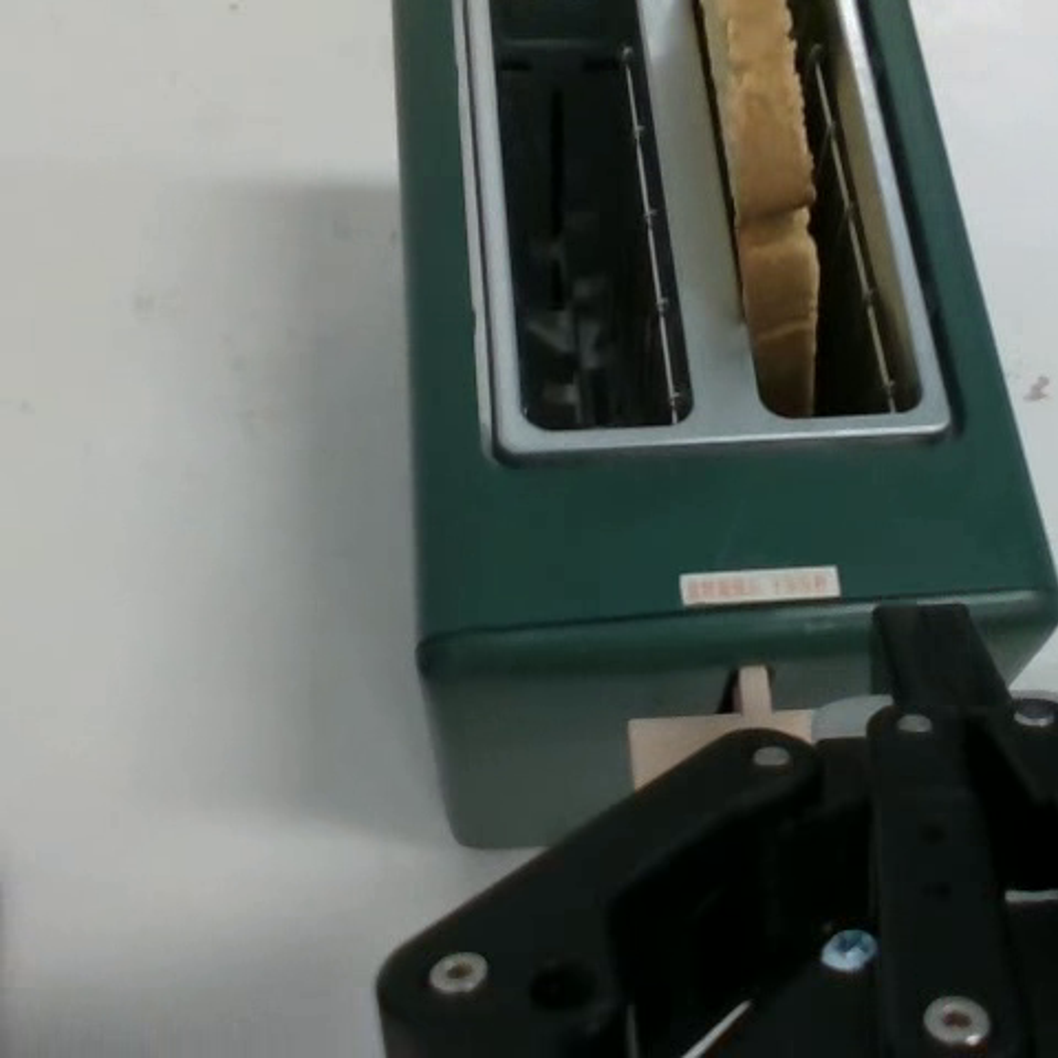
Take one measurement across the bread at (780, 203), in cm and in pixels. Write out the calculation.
True span ≈ 1.7 cm
Endpoints: (732, 211), (815, 199)
Apparent span = √((815 - 732)² + (211 - 199)²) = 84 px
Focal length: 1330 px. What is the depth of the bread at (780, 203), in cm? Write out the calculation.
Depth = focal length × true span / apparent span = 1330 × 1.7 / 84 = 26.9 cm
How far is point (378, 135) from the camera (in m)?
0.49
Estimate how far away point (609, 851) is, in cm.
12.7
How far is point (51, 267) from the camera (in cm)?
45.0
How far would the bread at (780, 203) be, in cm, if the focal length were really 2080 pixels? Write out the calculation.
Depth = focal length × true span / apparent span = 2080 × 1.7 / 84 = 42.1 cm
